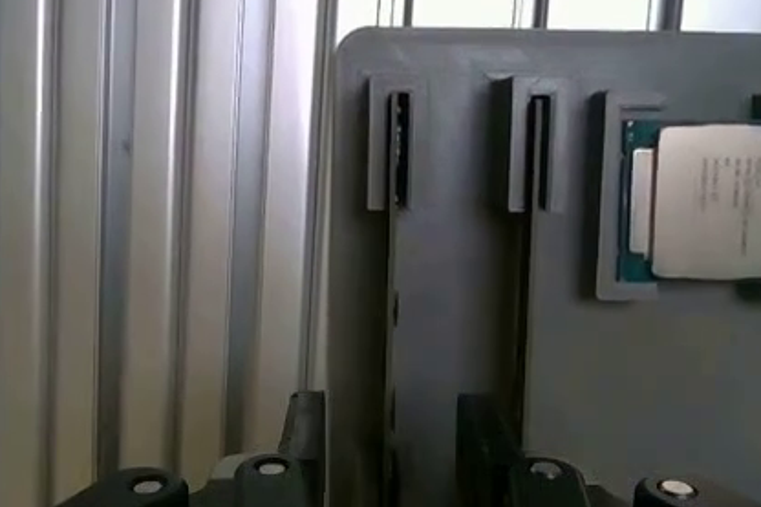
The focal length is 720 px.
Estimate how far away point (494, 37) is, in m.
0.203
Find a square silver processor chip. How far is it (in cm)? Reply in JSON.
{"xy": [723, 194], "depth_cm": 19.3}
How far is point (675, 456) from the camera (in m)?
0.214
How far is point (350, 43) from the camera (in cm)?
20.4
